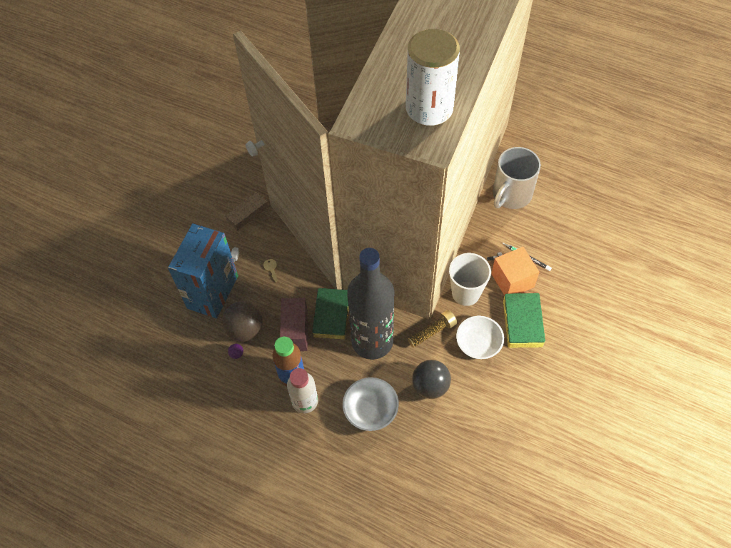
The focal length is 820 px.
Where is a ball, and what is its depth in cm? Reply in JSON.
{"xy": [431, 379], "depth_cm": 137.3}
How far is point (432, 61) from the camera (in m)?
1.026
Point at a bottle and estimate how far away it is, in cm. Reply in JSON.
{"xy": [371, 308], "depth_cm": 129.4}
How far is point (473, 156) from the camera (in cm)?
132.8
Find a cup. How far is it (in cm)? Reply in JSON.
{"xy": [468, 277], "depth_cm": 151.8}
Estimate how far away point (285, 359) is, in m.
1.349
